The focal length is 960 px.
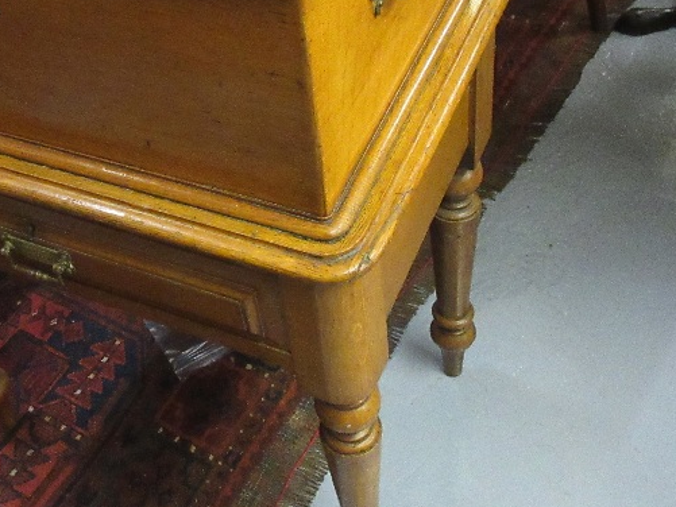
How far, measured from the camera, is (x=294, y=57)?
64 cm

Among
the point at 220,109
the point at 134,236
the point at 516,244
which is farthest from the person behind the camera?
the point at 516,244

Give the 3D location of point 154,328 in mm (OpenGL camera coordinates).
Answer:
(-302, -123, -1560)

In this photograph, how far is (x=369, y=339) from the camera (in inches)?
34.5

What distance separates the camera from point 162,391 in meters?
1.50

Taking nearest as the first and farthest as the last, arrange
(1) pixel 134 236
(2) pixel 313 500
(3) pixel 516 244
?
1. (1) pixel 134 236
2. (2) pixel 313 500
3. (3) pixel 516 244

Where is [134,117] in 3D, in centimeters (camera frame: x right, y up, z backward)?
(-16, 11, -75)

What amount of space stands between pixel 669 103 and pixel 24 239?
4.49 ft

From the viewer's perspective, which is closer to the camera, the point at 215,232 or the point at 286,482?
the point at 215,232

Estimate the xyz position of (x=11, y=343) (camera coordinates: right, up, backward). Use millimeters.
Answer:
(-555, -154, -1591)

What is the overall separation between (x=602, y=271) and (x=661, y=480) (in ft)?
1.20

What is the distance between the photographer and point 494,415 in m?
1.45

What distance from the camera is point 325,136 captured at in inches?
27.9

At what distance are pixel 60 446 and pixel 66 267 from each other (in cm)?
61

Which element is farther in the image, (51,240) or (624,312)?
(624,312)

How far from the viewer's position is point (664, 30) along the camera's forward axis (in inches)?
79.6

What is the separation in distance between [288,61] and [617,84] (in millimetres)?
1417

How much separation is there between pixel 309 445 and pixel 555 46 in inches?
40.5

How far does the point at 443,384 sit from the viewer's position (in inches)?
58.7

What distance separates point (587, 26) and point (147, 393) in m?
1.20

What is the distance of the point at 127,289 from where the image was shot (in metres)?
0.93

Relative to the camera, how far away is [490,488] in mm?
1373
